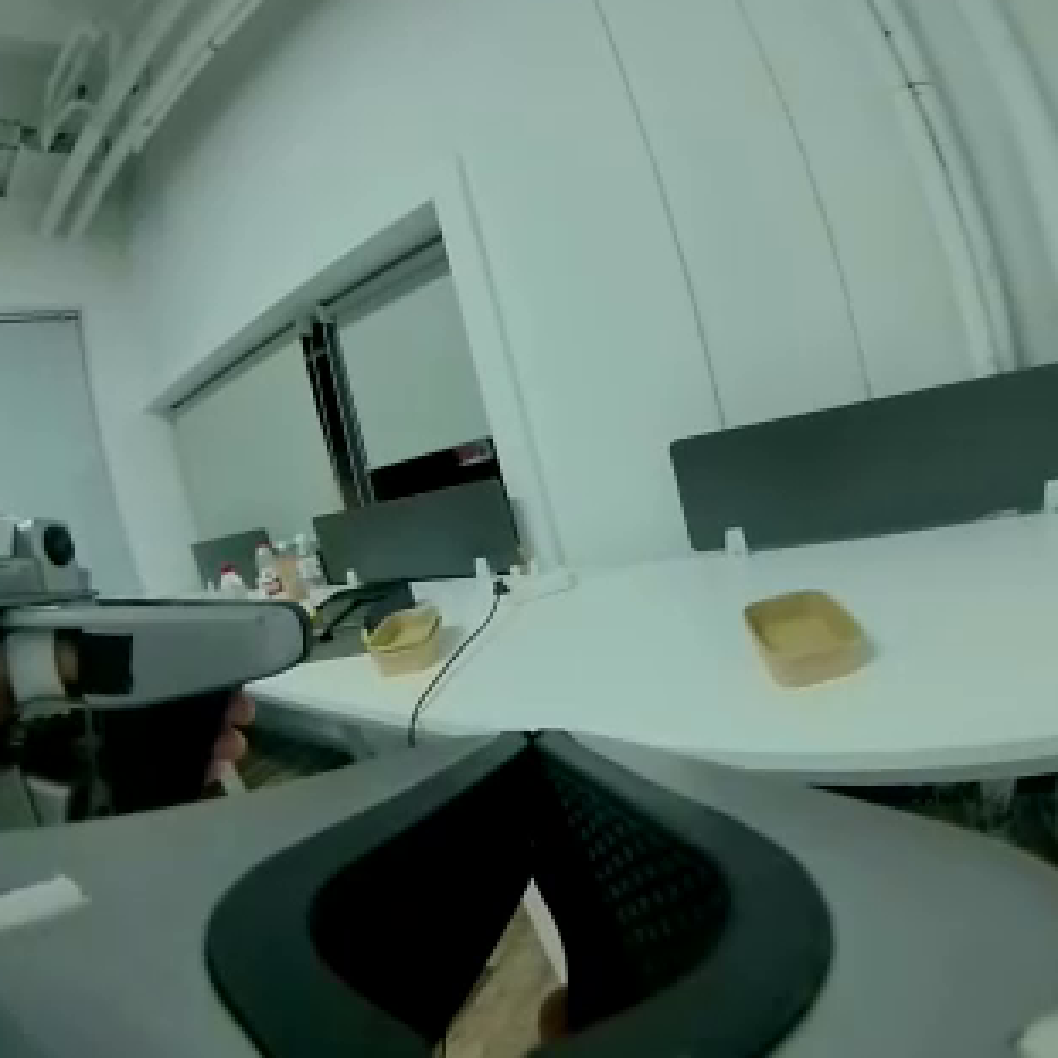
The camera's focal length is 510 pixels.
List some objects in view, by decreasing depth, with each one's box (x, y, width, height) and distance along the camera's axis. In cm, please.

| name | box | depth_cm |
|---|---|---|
| dark grey desk divider | [191, 531, 81, 58] | 203.3 |
| dark grey desk divider | [316, 480, 204, 105] | 136.0 |
| brown rectangular container | [745, 592, 126, 95] | 61.1 |

